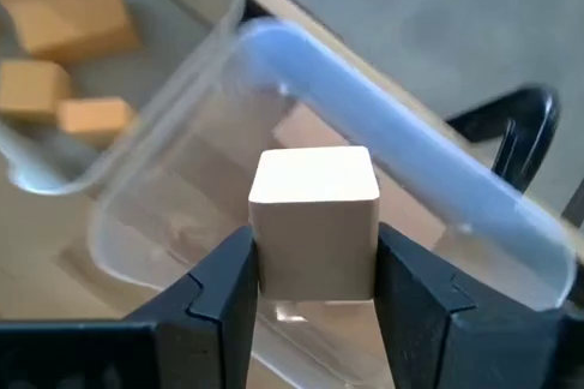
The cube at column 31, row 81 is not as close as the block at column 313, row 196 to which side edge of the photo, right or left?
Right.
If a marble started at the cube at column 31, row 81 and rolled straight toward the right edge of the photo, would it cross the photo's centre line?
Yes.
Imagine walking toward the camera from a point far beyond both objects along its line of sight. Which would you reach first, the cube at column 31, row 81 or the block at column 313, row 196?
The cube.
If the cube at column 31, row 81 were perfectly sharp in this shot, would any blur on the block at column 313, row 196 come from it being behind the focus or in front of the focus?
In front of the focus.
